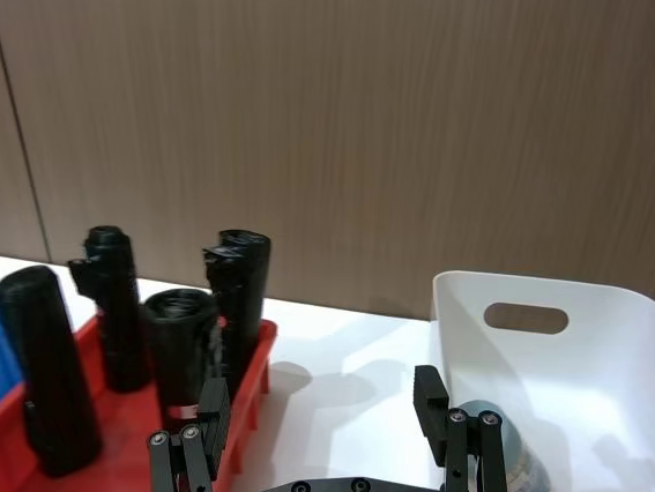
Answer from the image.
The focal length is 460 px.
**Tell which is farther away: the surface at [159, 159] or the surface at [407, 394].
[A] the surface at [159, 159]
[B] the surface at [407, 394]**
A

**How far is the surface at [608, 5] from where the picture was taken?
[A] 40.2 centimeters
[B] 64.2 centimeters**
A

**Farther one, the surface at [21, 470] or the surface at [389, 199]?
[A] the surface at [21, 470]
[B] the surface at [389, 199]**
B

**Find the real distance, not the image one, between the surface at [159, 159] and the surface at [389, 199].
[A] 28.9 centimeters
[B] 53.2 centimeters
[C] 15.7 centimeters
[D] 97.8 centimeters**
A

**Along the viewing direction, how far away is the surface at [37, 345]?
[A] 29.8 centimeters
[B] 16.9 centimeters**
A

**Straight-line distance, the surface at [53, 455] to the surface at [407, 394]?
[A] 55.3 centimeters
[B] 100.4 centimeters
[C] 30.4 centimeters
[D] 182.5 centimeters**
C

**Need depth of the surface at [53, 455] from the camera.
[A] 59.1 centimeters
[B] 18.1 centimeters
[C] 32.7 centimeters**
C

